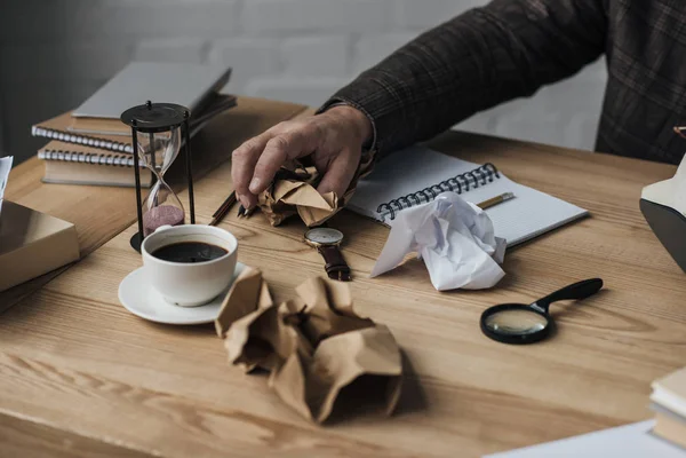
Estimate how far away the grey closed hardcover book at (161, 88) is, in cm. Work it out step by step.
Edge pixels: (72, 114), (231, 69)
Real size ≈ 26.3 cm
Size in pixels = √((231 − 72)² + (114 − 69)²) = 165 px
Focal length ≈ 870 px
Depth = focal length × real size ÷ size in pixels = 870 × 26.3 ÷ 165 = 138.7 cm
